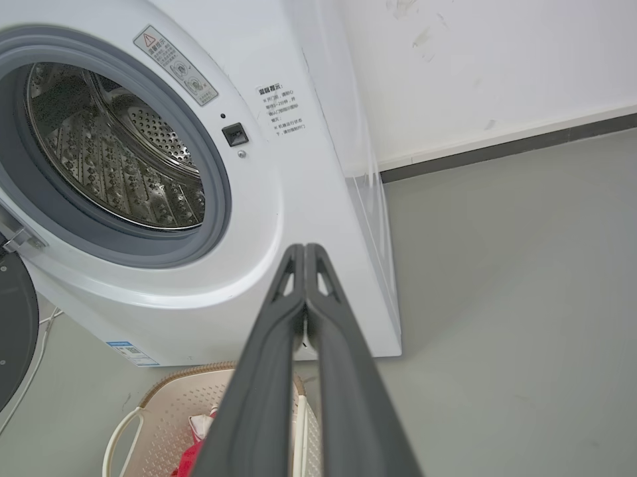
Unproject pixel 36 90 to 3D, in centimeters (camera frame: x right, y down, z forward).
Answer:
(-41.8, -22.0, 44.6)

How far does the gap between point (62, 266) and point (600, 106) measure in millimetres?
1229

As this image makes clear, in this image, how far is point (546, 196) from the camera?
0.773 meters

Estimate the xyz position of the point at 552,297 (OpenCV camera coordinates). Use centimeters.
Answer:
(41.5, 10.4, 59.9)

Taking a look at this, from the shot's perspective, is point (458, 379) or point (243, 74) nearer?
point (243, 74)

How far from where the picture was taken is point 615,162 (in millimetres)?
776

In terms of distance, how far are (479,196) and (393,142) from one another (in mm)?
269

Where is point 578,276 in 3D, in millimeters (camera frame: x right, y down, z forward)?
(471, 69, 610)

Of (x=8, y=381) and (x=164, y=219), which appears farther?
(x=164, y=219)

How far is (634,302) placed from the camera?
0.546 metres

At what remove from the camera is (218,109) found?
1.053 ft

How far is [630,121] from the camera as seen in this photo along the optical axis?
82.9 centimetres

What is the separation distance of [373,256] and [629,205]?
62.2 cm

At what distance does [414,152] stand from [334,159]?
687 millimetres

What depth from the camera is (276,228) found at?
416 millimetres

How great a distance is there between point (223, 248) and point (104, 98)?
1.814 ft

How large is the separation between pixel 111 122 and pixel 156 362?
57.4cm

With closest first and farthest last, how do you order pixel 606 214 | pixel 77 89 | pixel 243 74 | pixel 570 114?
pixel 243 74, pixel 77 89, pixel 606 214, pixel 570 114

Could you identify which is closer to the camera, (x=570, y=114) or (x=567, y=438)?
(x=567, y=438)

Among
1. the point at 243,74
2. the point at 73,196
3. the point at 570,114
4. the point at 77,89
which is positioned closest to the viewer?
the point at 243,74

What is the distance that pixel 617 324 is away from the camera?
1.741ft

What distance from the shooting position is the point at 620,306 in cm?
54.9

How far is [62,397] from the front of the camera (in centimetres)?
80.0
